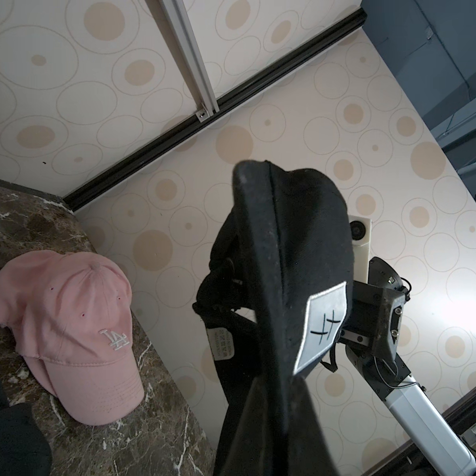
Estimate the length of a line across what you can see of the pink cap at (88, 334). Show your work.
Real size ≈ 27.8 cm
Opposite edges: (18, 257), (143, 396)
Apparent size = √((143 − 18)² + (396 − 257)²) = 187 px
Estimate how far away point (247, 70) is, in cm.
69.8
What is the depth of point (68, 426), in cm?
35.5
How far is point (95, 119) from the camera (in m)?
0.548
